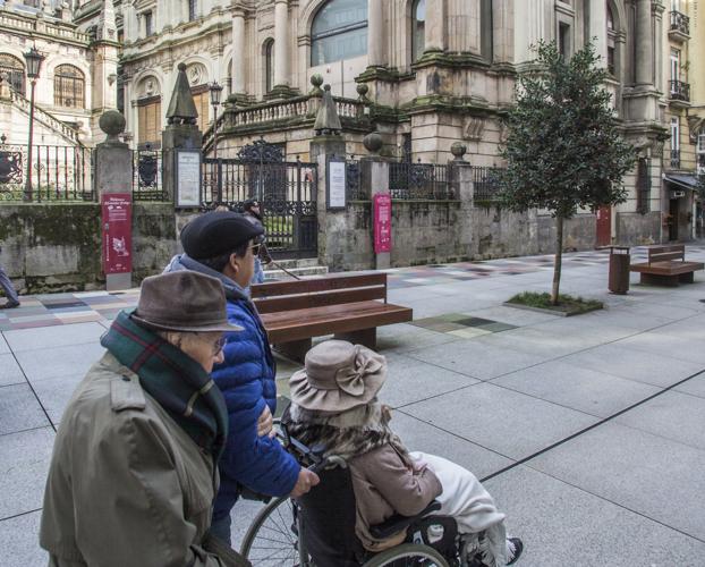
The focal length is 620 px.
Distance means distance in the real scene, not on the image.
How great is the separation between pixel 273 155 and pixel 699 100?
30.1 metres

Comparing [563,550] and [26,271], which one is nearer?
[563,550]

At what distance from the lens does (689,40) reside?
35.6m

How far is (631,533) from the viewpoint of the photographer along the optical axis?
11.3 ft

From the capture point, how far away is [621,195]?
36.4 ft

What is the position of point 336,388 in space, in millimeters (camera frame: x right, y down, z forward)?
(-64, 411, 2430)

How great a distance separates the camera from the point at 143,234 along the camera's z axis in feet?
43.2

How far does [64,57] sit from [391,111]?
1291 inches

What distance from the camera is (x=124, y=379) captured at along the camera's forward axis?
1646 millimetres

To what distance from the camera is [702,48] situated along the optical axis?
117ft

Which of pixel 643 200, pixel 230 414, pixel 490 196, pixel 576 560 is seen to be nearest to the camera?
pixel 230 414

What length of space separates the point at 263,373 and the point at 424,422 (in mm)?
2905

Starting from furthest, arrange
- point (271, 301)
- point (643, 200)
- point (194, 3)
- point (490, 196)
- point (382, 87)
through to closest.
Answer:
point (194, 3), point (643, 200), point (382, 87), point (490, 196), point (271, 301)

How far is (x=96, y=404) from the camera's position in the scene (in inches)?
61.2

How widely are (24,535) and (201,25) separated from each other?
1619 inches

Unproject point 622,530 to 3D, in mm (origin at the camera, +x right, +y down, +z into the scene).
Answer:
(1521, 1387, 3490)

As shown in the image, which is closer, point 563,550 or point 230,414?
point 230,414

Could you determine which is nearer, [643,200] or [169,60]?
[643,200]

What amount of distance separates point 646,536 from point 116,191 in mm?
11694

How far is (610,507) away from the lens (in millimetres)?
3742

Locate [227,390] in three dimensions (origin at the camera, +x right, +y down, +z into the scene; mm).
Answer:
(-441, 377, 2186)

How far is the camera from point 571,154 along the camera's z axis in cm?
1030

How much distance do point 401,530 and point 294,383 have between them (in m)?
0.74
